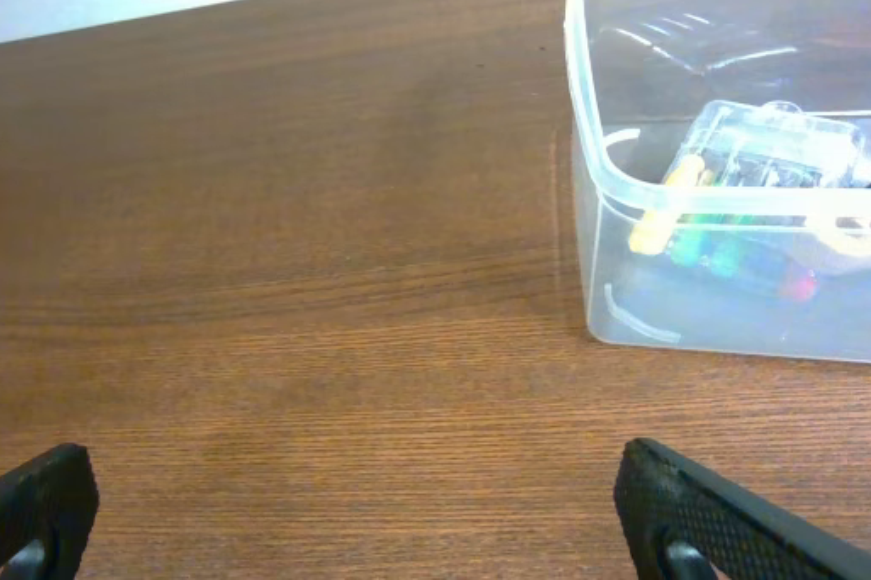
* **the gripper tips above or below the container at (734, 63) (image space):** below
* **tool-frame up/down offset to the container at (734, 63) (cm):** 4.3 up
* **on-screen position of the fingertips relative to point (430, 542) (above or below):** above
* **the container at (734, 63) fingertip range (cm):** 36.4
